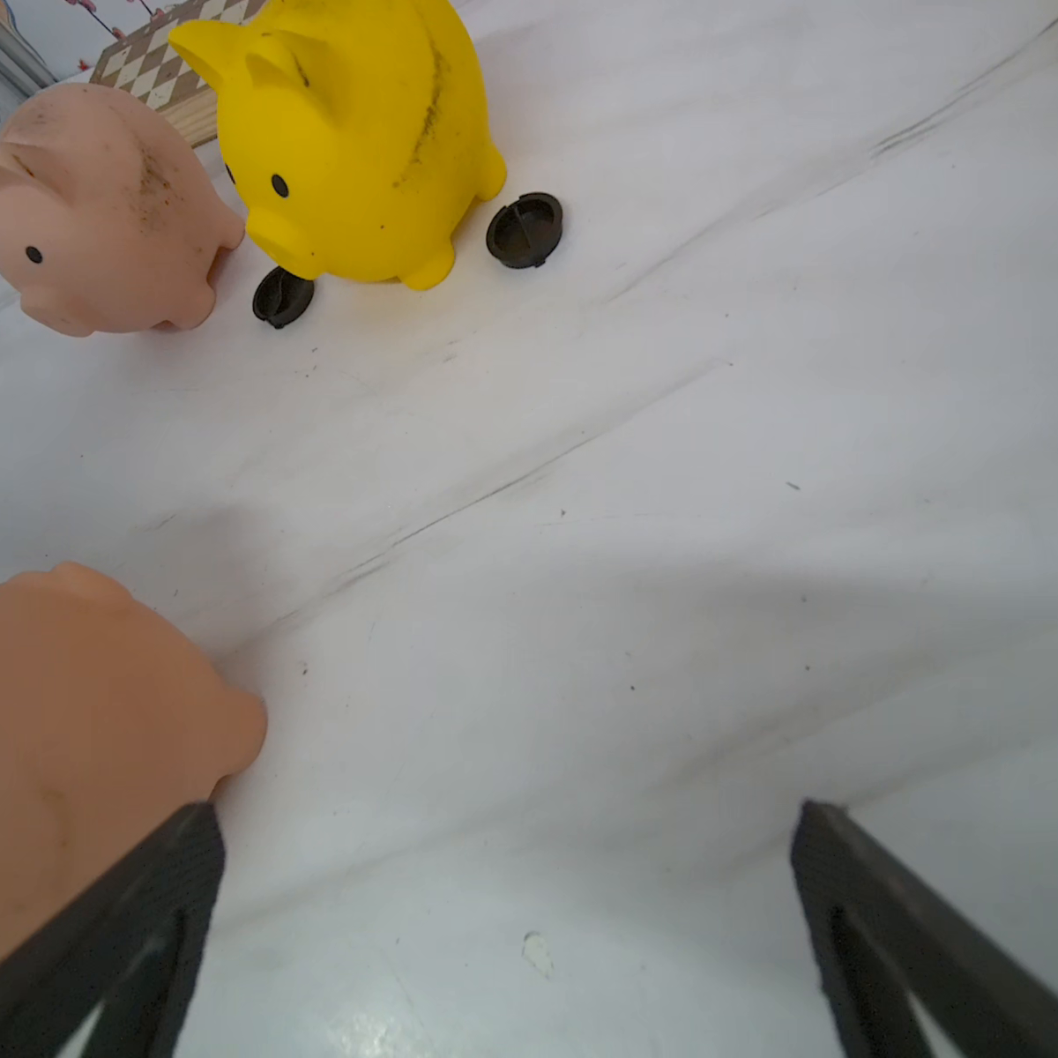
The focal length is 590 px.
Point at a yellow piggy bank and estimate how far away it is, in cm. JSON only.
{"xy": [359, 156], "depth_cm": 20.8}
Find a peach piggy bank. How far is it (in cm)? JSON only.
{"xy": [106, 222], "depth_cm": 27.1}
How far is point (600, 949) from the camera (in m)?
0.16
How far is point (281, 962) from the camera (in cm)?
19.2
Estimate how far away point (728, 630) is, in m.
0.18
